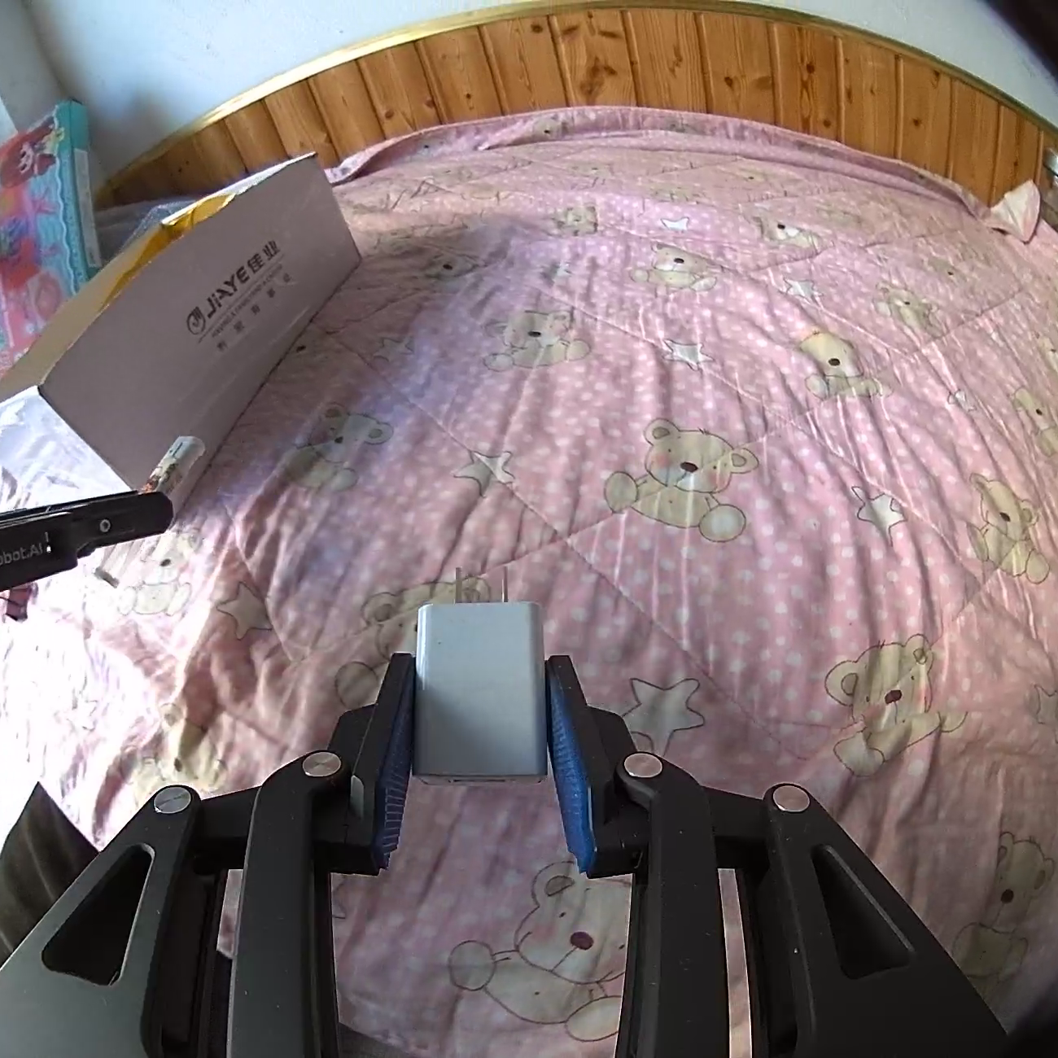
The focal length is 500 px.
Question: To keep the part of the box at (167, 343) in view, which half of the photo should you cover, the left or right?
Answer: right

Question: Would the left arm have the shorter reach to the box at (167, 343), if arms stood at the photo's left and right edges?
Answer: yes

